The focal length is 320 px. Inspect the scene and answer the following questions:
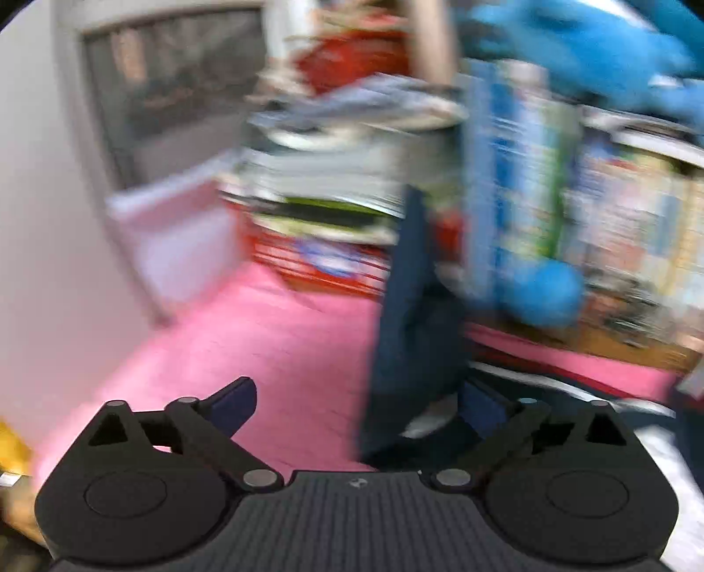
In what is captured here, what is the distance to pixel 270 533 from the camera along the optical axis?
0.041m

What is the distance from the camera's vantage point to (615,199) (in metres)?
0.255

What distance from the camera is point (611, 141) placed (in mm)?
225

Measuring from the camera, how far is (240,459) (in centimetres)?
6.1

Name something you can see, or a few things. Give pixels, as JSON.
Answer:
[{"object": "navy sleeve", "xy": [414, 330]}]

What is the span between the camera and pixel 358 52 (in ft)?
1.016

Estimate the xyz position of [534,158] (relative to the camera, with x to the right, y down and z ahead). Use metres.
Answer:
(0.174, -0.142, 0.268)

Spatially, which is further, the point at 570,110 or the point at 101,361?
the point at 101,361

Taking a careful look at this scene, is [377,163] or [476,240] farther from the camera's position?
[476,240]

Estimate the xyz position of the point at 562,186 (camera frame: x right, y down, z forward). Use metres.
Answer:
(0.211, -0.119, 0.276)

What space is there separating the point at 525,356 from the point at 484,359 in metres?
0.046

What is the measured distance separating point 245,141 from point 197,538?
0.584 metres

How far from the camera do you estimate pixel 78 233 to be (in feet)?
1.027

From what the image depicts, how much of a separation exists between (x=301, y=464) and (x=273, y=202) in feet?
1.104

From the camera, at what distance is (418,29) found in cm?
24.3

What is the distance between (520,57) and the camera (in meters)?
0.228

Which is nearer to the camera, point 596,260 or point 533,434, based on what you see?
point 533,434

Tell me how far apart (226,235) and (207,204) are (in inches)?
2.53
